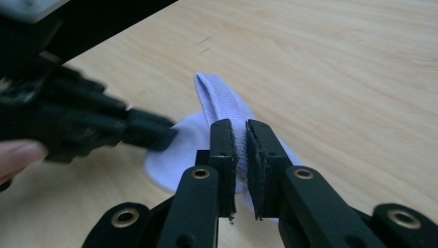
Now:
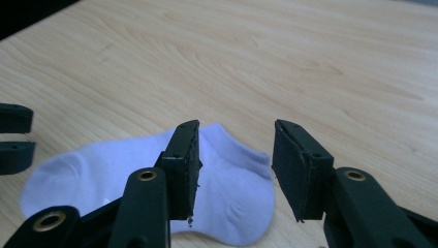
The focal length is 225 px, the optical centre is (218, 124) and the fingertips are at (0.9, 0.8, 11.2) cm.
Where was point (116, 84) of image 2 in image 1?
[218, 71]
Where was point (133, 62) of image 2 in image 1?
[232, 53]
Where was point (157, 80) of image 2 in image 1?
[258, 69]
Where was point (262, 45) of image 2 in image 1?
[367, 40]
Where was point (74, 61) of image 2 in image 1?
[178, 50]
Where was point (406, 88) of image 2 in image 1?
out of view
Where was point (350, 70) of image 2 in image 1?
out of view
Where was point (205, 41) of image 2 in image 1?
[302, 36]
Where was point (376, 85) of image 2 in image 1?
out of view
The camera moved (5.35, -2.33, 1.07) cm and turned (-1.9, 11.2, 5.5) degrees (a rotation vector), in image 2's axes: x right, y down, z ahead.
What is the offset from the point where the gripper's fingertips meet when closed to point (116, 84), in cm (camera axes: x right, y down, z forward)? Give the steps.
Match in image 1: (218, 71)
Lens distortion: small
Corrected for the turn = (218, 71) rotated by (1.9, -11.2, -5.5) degrees = (168, 64)
Disparity in x = 168 - 116 = 52 px
Pixels from centre = 168 - 218 = -50 px
Depth = (focal length × move right - pixels from centre × move ahead) / disparity = (225 × 5.35 - (-50) × 1.07) / 52 = (1203.75 - (-53.5)) / 52 = 1257.25 / 52 = 24.2 cm
Right of the camera = (x - centre x) × depth / focal length = (116 - 218) × 24.2 / 225 = -11.0 cm
Down from the camera = (y - centre y) × depth / focal length = (84 - 124) × 24.2 / 225 = -4.3 cm
Offset = (right, down, depth) - fingertips = (-11.0, -4.3, 24.2) - (0.9, 0.8, 11.2) = (-11.9, -5.1, 13.0) cm
Would the fingertips close on that exact spot? no
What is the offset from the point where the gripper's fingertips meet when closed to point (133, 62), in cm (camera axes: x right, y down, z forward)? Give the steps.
Match in image 1: (232, 53)
Lens distortion: small
Corrected for the turn = (232, 53) rotated by (1.9, -11.2, -5.5) degrees = (180, 45)
Disparity in x = 180 - 133 = 47 px
Pixels from centre = 180 - 218 = -38 px
Depth = (focal length × move right - pixels from centre × move ahead) / disparity = (225 × 5.35 - (-38) × 1.07) / 47 = (1203.75 - (-40.66)) / 47 = 1244.41 / 47 = 26.5 cm
Right of the camera = (x - centre x) × depth / focal length = (133 - 218) × 26.5 / 225 = -10.0 cm
Down from the camera = (y - centre y) × depth / focal length = (62 - 124) × 26.5 / 225 = -7.3 cm
Offset = (right, down, depth) - fingertips = (-10.0, -7.3, 26.5) - (0.9, 0.8, 11.2) = (-10.9, -8.1, 15.3) cm
Would the fingertips close on that exact spot? no
